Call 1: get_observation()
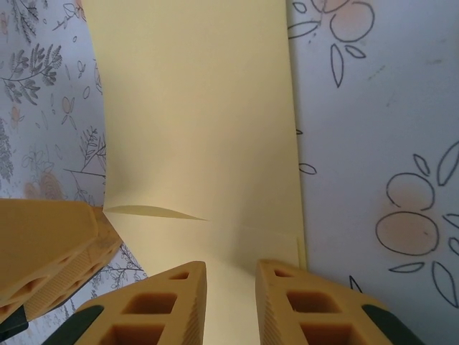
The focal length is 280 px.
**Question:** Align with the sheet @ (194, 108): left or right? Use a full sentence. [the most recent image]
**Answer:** To grasp the sheet @ (194, 108), the jaws have to slide left.

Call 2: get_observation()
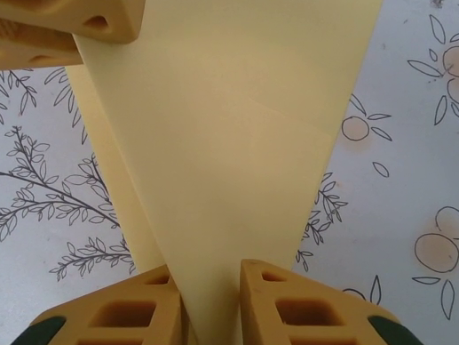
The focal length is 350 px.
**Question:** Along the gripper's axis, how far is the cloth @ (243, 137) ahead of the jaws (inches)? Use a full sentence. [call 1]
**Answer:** The cloth @ (243, 137) lies ahead of the gripper tips, along the gripper axis, by 0.7 inches.

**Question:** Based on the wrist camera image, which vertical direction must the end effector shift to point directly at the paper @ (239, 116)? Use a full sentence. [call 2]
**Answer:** In the camera picture, the vertical way to aim at the paper @ (239, 116) is up.

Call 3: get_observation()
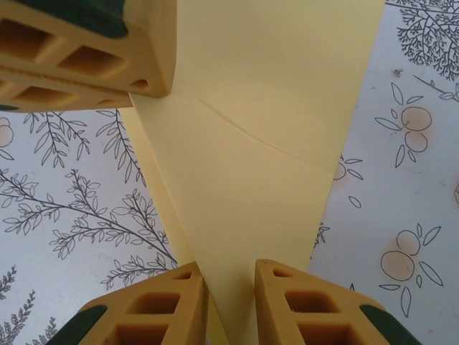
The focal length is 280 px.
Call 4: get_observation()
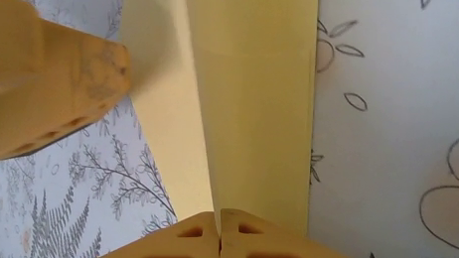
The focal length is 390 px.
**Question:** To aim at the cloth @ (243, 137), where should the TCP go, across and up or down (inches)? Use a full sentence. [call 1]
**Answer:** Getting the TCP in line with the cloth @ (243, 137) takes 0.2 inches right and 1.7 inches up.

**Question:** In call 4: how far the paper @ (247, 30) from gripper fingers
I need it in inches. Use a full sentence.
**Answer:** The gap between the jaw tips and the paper @ (247, 30) is about 2.0 inches.

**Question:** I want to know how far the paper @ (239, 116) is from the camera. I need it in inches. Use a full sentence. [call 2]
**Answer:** The camera is separated from the paper @ (239, 116) by 4.0 inches.

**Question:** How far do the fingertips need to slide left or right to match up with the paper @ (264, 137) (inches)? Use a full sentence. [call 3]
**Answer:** The left-right offset of the paper @ (264, 137) with respect to the end effector is 0.5 inches right.

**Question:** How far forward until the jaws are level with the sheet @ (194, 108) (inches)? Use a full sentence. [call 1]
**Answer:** Projected onto the approach axis, the distance from the fingertips to the sheet @ (194, 108) comes to 1.2 inches.

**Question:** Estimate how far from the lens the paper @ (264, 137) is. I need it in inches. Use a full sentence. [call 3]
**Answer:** Relative to the camera, the paper @ (264, 137) sits at a depth of 4.4 inches.

